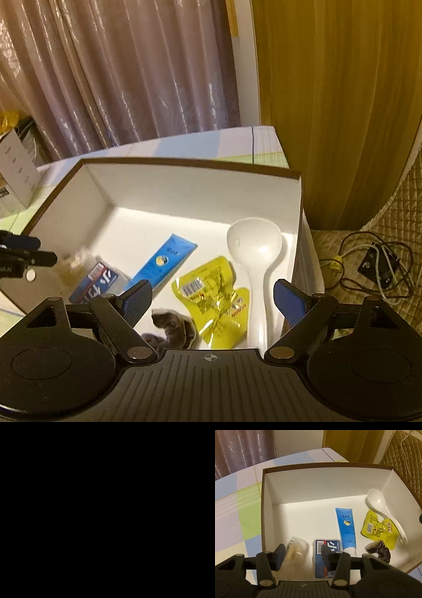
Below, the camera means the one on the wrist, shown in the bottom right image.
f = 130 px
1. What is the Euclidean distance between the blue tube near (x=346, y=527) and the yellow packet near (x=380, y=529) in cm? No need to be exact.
I'd say 10cm.
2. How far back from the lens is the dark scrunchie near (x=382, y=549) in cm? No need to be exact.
The depth is 25cm.
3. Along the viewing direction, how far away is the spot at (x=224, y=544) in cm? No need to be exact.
Looks like 23cm.
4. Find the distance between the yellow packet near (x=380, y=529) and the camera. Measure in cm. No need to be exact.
30cm.
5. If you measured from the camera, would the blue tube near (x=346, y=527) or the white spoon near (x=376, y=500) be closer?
The blue tube is closest.
